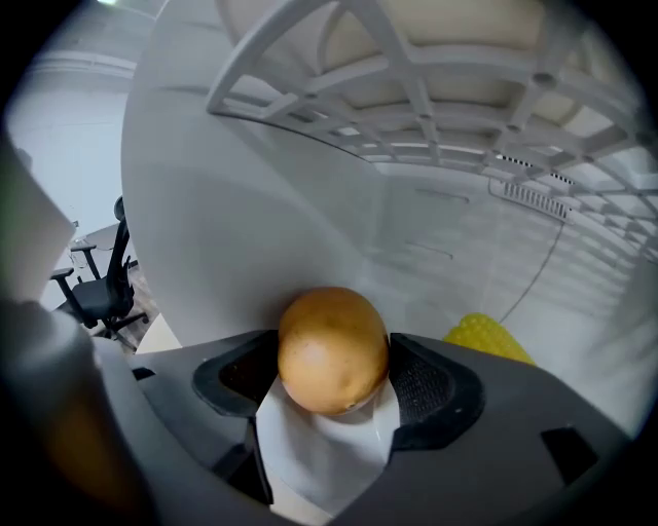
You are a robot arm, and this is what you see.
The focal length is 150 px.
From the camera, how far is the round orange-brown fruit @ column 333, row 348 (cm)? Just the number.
6.4

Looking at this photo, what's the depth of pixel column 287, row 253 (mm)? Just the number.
101

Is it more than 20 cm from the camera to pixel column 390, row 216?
no

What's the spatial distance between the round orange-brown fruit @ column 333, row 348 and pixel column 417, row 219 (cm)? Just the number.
15.0

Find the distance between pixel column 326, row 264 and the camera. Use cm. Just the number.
13.8

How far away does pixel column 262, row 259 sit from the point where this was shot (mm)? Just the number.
89

